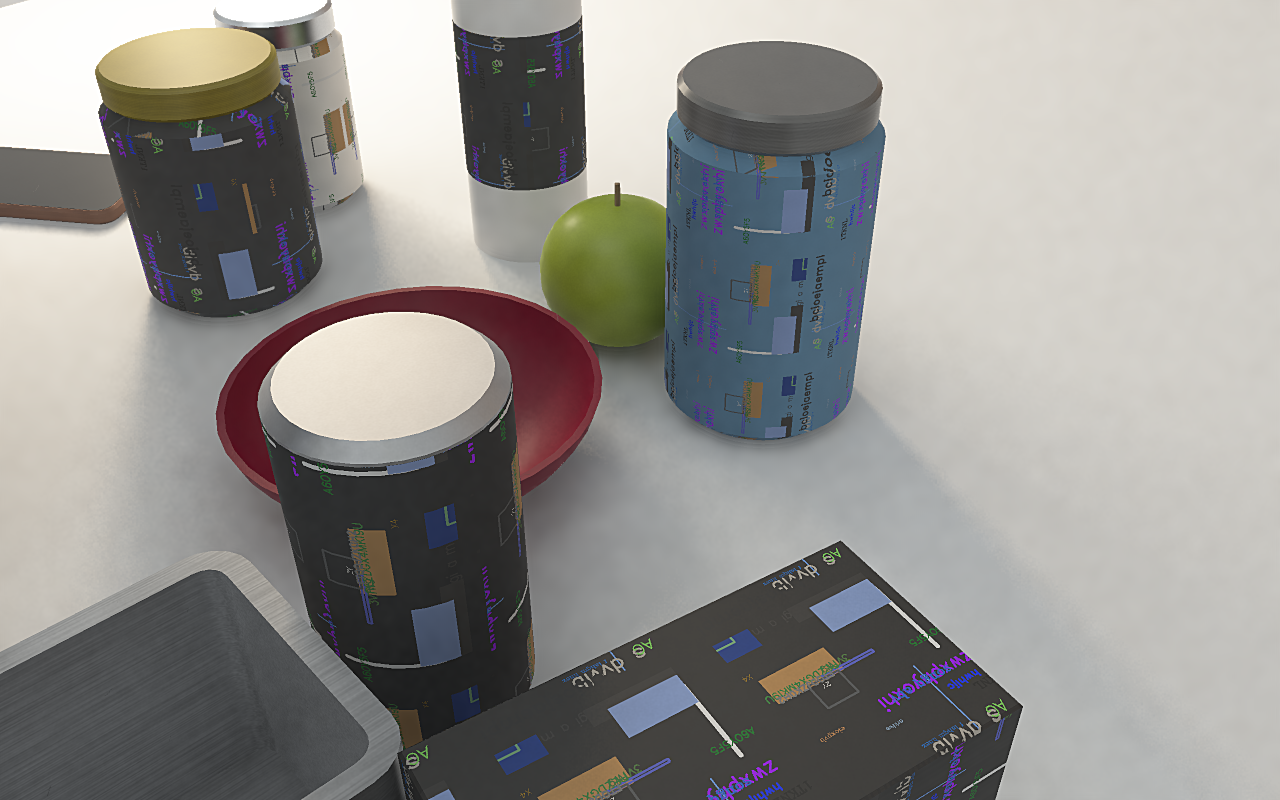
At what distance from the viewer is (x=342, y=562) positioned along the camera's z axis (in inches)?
12.21

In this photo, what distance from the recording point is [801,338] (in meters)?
0.45

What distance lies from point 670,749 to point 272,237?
35.8 centimetres

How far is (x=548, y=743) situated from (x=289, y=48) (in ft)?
1.41

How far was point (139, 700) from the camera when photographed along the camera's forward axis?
12.57 inches

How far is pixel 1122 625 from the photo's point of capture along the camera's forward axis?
40.3 centimetres

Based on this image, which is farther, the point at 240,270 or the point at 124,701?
the point at 240,270

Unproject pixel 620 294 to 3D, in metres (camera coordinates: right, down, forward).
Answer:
(-0.008, -0.044, 0.496)

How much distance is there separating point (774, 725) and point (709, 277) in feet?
0.68

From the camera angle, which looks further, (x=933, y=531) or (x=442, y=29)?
(x=442, y=29)

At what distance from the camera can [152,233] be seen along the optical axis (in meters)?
0.53

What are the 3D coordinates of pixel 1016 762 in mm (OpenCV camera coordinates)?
(114, 109, 359)

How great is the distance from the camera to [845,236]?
1.406 feet

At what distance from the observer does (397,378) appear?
1.015 ft

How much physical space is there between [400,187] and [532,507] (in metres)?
0.28

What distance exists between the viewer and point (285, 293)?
0.56 meters

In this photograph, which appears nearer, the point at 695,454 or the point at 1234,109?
the point at 695,454

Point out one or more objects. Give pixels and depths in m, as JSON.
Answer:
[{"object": "can", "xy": [406, 511], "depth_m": 0.298}]
